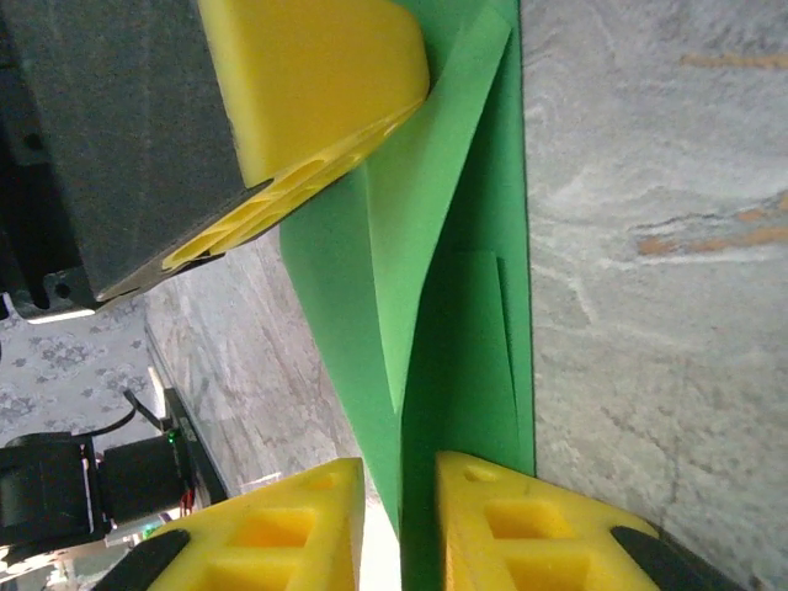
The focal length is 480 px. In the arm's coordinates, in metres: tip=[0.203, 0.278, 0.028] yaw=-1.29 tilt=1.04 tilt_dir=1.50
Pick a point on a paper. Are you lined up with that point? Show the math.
Paper: pixel (456, 320)
Where the gripper would land, going straight down: (410, 474)
Error right in the image ≈ 0.004 m
Error up in the image ≈ 0.030 m
Image right, in the arm's axes = (cos(yaw), sin(yaw)) = (cos(-1.29), sin(-1.29)) = (0.277, -0.961)
Image up, in the arm's axes = (-sin(yaw), cos(yaw)) = (0.961, 0.277)
Move = error right × image right + error up × image up = 0.004 × (0.277, -0.961) + 0.030 × (0.961, 0.277) = (0.030, 0.004) m
New position = tip + move = (0.203, 0.278) + (0.030, 0.004) = (0.233, 0.282) m
Distance to move = √(0.030² + 0.004²) = 0.030 m
Lined up (within 0.02 m)? 0.030 ≥ 0.02, so no
